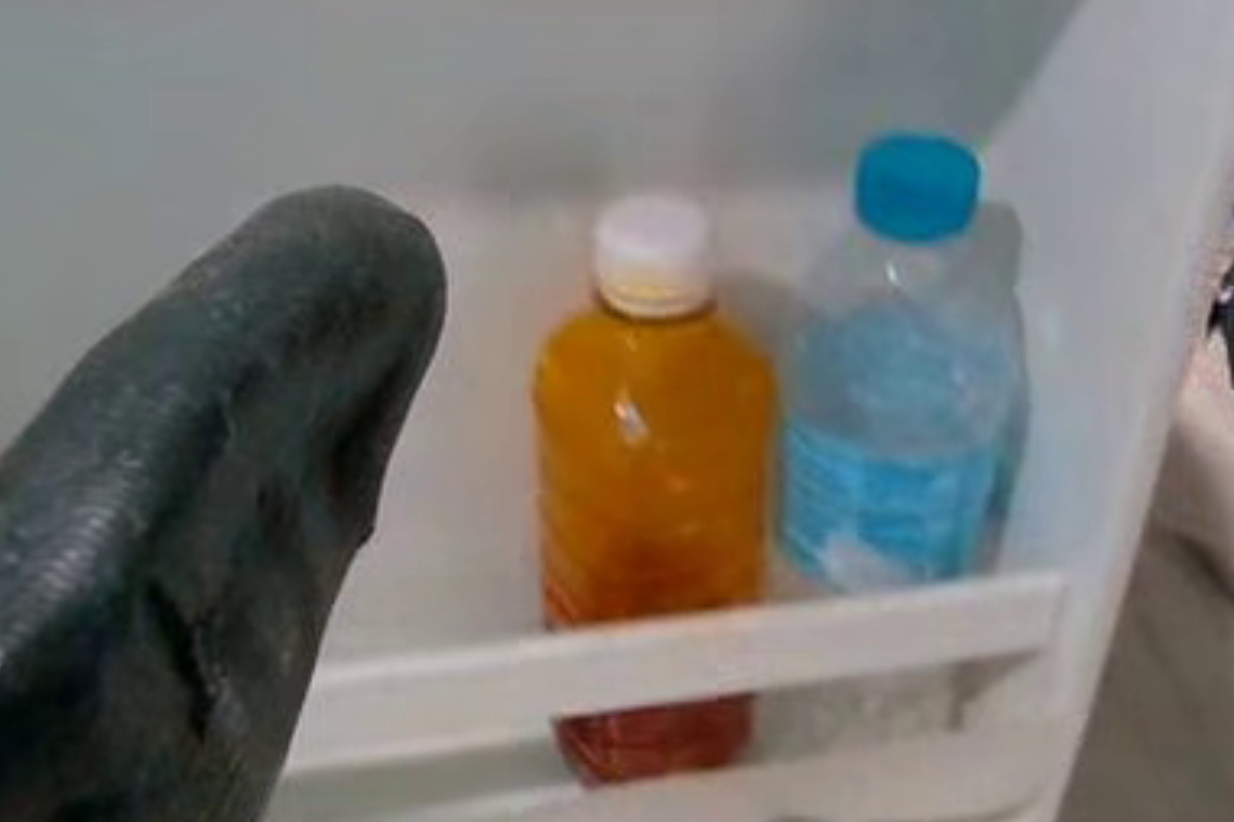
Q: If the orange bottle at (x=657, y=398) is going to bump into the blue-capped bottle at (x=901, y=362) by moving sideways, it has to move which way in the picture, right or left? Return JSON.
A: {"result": "right"}
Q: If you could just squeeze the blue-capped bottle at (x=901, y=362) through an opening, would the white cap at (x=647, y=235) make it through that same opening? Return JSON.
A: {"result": "yes"}
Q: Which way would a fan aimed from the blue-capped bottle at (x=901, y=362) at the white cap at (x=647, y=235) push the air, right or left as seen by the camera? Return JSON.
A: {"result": "left"}
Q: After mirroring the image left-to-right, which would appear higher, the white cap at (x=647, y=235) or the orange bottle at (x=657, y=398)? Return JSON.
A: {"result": "the white cap"}
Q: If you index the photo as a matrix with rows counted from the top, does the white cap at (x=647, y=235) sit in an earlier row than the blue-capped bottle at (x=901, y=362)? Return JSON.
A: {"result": "yes"}
